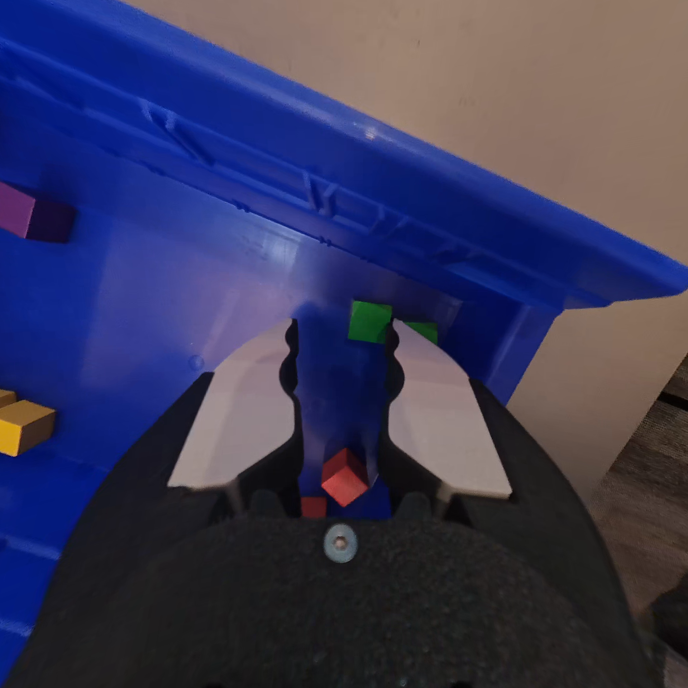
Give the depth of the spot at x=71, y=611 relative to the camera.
About 44 mm.
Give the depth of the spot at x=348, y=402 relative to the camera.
About 178 mm.
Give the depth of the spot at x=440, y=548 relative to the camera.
About 49 mm.
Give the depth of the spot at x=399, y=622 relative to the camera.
About 41 mm.
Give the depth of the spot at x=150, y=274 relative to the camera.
About 161 mm.
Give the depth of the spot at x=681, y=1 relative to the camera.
About 136 mm.
